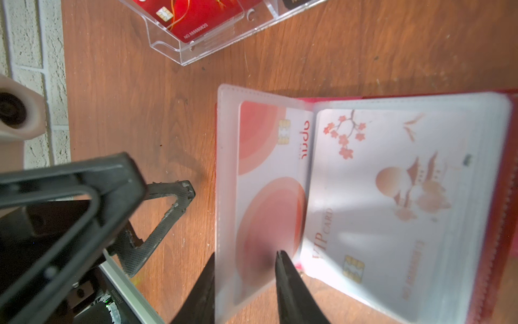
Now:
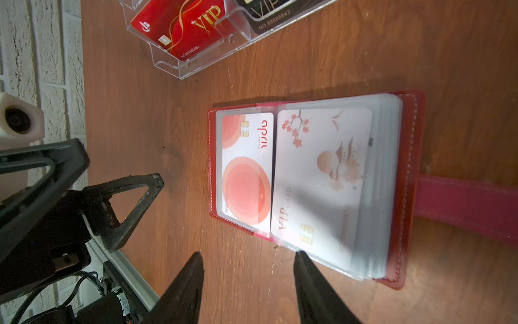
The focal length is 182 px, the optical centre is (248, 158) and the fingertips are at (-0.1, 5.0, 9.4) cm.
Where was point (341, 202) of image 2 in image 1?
[411, 236]
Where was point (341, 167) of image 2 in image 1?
[414, 191]
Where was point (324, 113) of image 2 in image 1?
[392, 117]
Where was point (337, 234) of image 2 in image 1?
[402, 275]
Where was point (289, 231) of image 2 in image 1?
[327, 262]
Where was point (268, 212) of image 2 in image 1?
[297, 235]
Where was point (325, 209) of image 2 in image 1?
[385, 242]
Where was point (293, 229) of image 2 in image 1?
[334, 260]
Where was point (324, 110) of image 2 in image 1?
[393, 113]
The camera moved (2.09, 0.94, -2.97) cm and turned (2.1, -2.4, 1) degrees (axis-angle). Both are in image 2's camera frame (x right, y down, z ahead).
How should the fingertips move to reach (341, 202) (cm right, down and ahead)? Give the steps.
Match in image 1: (411, 236)
Lens distortion: small
Corrected for the turn = (411, 236) rotated by (-2.1, 2.4, -1) degrees = (430, 244)
Parallax in x = 430 − 341 = 89 px
Pixels from centre = 430 − 248 = 182 px
Depth = (focal length × move right − pixels from centre × move ahead) / parallax = (182 × 2.09 − 182 × (-2.97)) / 89 = (380.38 − (-540.54)) / 89 = 920.92 / 89 = 10.3 cm
Right of the camera = (x − centre x) × depth / focal length = (341 − 248) × 10.3 / 182 = 5.3 cm
Down from the camera = (y − centre y) × depth / focal length = (202 − 158) × 10.3 / 182 = 2.5 cm
From the fingertips = (right, down, depth) − fingertips = (5.3, 2.5, 10.3) − (-0.1, 5.0, 9.4) = (5.4, -2.5, 0.9) cm
Between the fingers? no
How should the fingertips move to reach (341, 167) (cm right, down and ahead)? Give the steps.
Match in image 1: (414, 191)
Lens distortion: small
Corrected for the turn = (414, 191) rotated by (-2.1, 2.4, -1) degrees = (430, 196)
Parallax in x = 430 − 341 = 89 px
Pixels from centre = 430 − 248 = 182 px
Depth = (focal length × move right − pixels from centre × move ahead) / parallax = (182 × 2.09 − 182 × (-2.97)) / 89 = (380.38 − (-540.54)) / 89 = 920.92 / 89 = 10.3 cm
Right of the camera = (x − centre x) × depth / focal length = (341 − 248) × 10.3 / 182 = 5.3 cm
Down from the camera = (y − centre y) × depth / focal length = (167 − 158) × 10.3 / 182 = 0.5 cm
From the fingertips = (right, down, depth) − fingertips = (5.3, 0.5, 10.3) − (-0.1, 5.0, 9.4) = (5.4, -4.5, 0.9) cm
Between the fingers? no
